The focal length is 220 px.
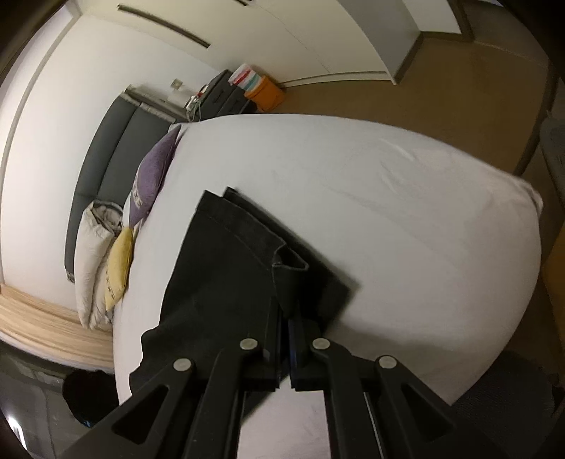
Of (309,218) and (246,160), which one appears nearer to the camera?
(309,218)

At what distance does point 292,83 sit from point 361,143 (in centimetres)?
159.2

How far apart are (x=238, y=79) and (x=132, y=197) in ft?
3.60

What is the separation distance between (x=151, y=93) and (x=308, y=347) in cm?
235.5

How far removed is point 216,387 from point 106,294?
1.47 m

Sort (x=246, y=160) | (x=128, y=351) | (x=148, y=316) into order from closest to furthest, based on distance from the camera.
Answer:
(x=246, y=160) < (x=148, y=316) < (x=128, y=351)

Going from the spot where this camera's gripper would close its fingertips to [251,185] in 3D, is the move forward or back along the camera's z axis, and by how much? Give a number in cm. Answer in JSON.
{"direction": "forward", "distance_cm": 9.3}

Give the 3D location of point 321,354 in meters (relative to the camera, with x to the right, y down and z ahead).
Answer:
(0.014, 0.041, 0.072)

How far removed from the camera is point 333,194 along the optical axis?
143 millimetres

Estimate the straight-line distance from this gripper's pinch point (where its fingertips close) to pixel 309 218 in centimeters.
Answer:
6.0

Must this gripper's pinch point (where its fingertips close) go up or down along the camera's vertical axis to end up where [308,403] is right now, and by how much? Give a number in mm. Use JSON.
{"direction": "down", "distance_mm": 61}

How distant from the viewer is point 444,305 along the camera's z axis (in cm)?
7.6

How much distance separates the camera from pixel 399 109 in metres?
0.68

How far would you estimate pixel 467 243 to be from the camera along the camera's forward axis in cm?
7.5

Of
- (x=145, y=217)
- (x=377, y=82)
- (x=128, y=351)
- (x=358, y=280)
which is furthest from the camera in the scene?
(x=145, y=217)

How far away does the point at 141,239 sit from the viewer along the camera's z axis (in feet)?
2.88

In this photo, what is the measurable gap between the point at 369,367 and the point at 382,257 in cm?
5.8

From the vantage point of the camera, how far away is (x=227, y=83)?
4.522 feet

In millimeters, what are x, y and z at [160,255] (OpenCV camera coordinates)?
(-287, 29, 444)

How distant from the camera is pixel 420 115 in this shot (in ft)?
1.98

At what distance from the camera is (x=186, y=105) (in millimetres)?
1535

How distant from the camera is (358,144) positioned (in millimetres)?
140

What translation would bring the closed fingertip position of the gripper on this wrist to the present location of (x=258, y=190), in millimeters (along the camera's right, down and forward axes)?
(-27, -88, 81)

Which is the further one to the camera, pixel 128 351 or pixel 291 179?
pixel 128 351

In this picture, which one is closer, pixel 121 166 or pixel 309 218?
pixel 309 218

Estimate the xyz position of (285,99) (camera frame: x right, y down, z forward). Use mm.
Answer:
(4, -1077, 1373)

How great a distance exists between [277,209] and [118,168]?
6.992 ft
